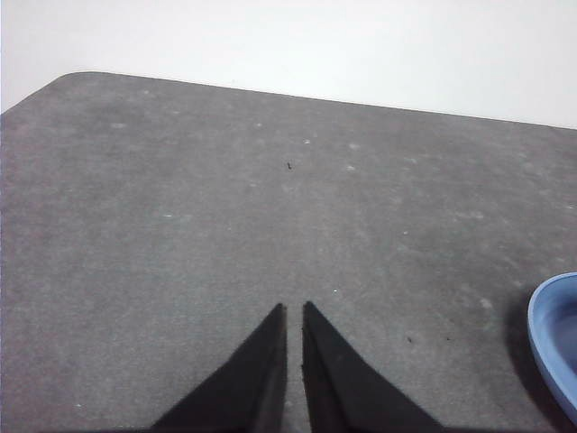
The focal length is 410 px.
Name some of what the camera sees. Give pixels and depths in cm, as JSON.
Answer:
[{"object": "blue plate", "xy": [551, 338], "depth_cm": 30.1}]

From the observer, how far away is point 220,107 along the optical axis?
0.61 metres

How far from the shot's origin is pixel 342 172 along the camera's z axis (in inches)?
19.17

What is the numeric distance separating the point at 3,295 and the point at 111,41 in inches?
20.00

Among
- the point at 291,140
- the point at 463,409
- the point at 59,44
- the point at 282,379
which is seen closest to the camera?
the point at 282,379

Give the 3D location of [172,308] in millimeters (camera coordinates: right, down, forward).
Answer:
(-82, 61, 274)

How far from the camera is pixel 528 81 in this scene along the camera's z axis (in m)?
0.73

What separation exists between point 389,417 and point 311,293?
23.8cm

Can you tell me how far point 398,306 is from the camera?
308 mm

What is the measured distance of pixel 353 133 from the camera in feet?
1.97

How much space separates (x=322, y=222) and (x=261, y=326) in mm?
286

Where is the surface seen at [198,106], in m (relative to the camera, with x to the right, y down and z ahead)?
(-0.141, -0.162, 0.601)

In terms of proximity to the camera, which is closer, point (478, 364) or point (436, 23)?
point (478, 364)

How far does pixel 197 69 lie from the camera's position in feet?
2.21

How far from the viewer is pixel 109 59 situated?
65.7 cm

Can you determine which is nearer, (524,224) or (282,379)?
(282,379)

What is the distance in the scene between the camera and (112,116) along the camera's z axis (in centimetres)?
52.8

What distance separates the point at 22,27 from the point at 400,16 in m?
0.58
